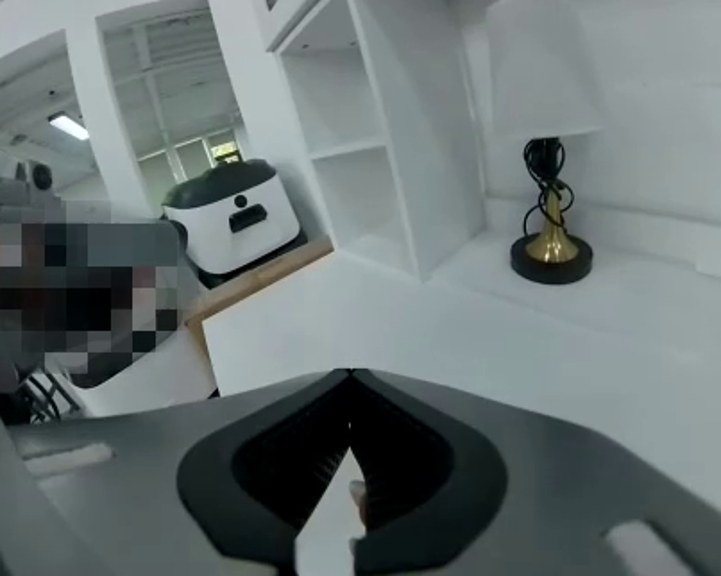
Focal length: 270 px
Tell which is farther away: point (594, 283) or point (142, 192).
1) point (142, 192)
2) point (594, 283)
1
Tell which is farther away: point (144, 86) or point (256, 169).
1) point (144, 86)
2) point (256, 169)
1
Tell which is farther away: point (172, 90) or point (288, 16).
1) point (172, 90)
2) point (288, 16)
1
